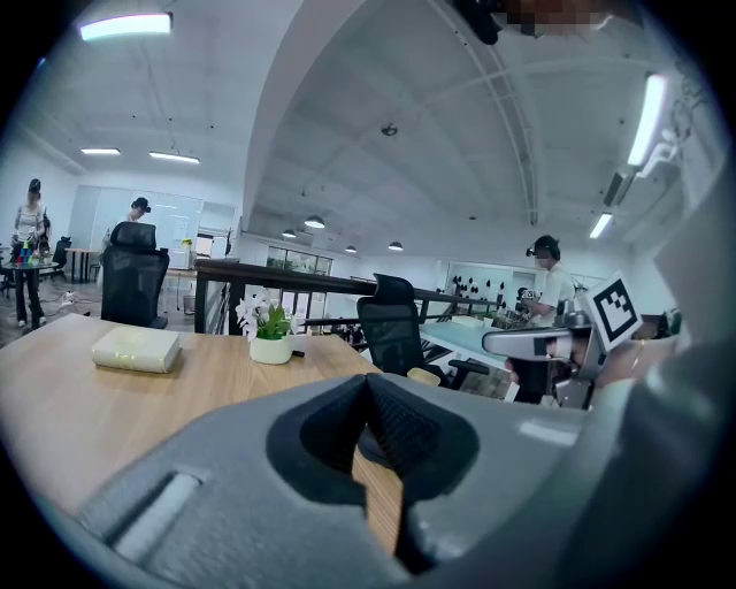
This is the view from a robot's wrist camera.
Operator: Guess how far the point at x=420, y=352 is from the lens.
Robot: 1.02 metres from the camera.
Operator: Guess how far the point at x=229, y=205 is from the lens.
Robot: 3.55 metres from the camera.
Operator: Guess how far the point at x=312, y=242 is from the lens.
Robot: 6.13 metres from the camera.
Operator: Guess how far the point at x=328, y=373 is from the lens.
Robot: 0.47 metres from the camera.
